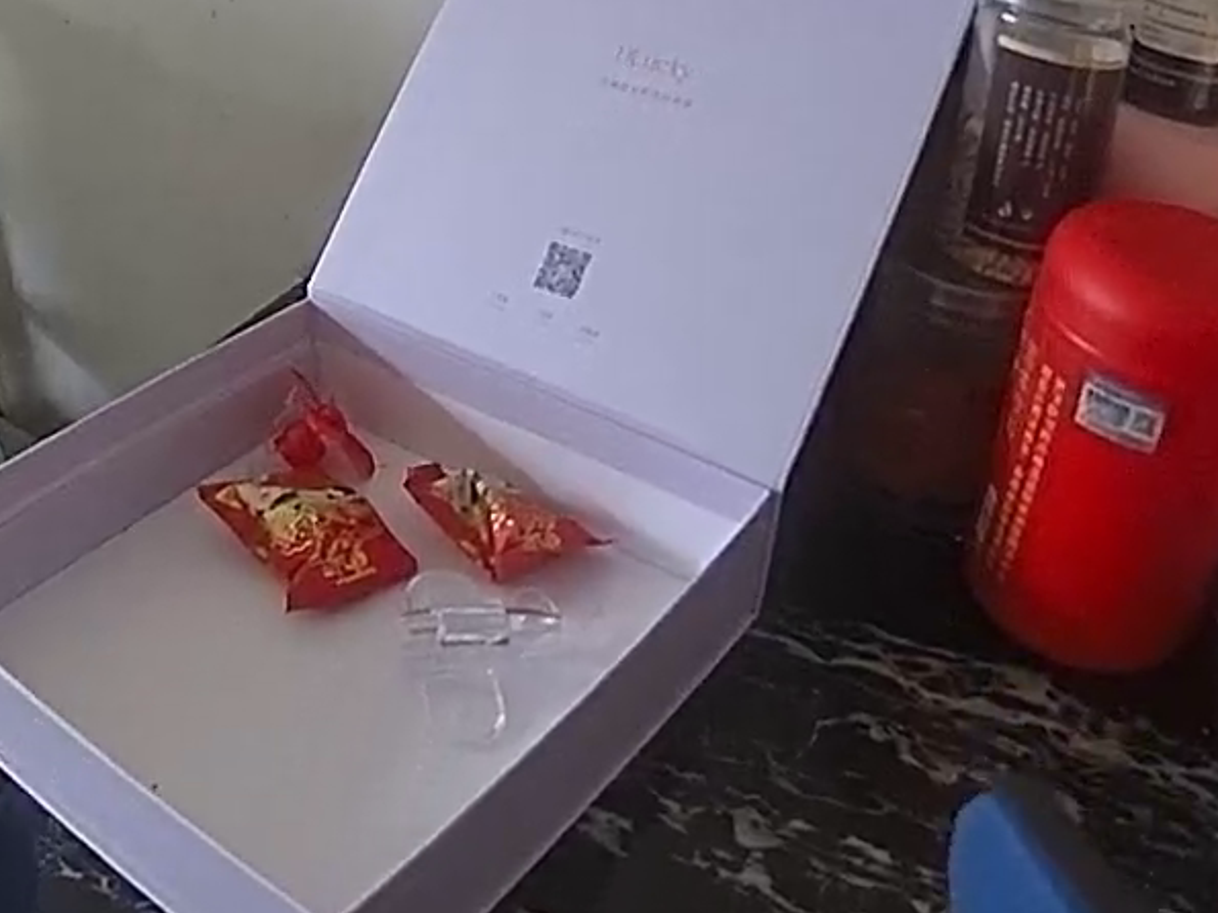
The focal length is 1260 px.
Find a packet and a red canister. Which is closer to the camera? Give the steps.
Packet: at (508, 537), depth ≈ 45.2 cm
Red canister: at (1169, 332), depth ≈ 35.5 cm
Comparison: 35.5 < 45.2
Closer to the camera: red canister
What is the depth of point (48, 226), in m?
0.956
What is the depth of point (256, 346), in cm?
51.6
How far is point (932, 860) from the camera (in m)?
0.365
